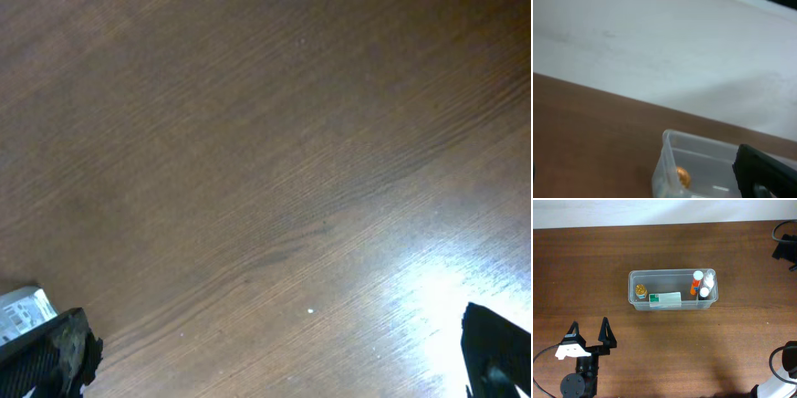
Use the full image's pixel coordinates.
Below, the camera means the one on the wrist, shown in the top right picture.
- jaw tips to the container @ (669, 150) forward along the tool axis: 0.167m.
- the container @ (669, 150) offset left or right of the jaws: Right 0.050m.
